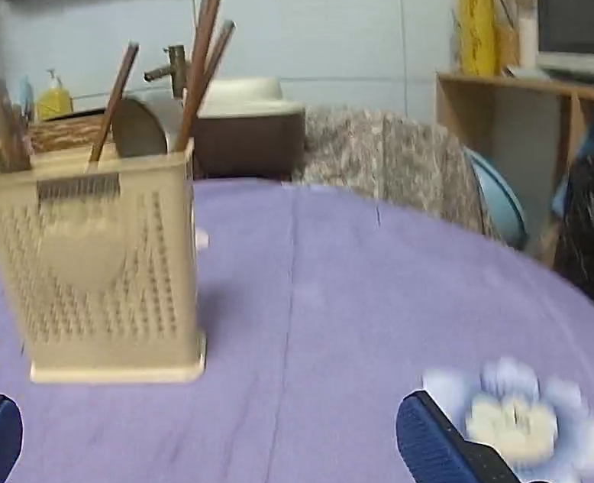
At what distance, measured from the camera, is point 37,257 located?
0.868 ft

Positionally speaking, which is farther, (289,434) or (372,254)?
(372,254)

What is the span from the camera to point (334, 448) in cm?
25.4

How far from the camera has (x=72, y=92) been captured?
120.4 centimetres

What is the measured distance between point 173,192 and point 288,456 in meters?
0.166

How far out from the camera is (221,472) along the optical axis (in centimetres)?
23.4

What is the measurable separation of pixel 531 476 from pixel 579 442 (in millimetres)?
51

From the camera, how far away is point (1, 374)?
29.8cm

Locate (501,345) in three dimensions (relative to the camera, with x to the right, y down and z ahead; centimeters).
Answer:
(16.6, 7.9, 34.4)

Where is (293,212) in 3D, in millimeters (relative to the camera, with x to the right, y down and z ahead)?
(-4, -38, 623)

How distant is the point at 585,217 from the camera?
64.2 cm

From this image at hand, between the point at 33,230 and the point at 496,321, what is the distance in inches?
14.35

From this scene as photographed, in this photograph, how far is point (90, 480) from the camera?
219 millimetres

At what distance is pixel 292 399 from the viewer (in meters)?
0.296

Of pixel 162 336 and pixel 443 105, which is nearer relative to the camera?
pixel 162 336

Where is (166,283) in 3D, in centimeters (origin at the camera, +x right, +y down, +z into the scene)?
(-8.2, 2.6, 28.5)

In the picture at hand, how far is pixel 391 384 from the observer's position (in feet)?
1.013

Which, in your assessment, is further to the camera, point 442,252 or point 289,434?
point 442,252

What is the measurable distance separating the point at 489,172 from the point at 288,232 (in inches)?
28.84

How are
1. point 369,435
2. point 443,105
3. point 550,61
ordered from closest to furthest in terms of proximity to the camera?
point 369,435 → point 550,61 → point 443,105

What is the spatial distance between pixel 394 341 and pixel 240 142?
571mm

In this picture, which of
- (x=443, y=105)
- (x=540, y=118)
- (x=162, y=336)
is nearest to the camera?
(x=162, y=336)

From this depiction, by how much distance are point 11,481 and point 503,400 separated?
1.034 feet
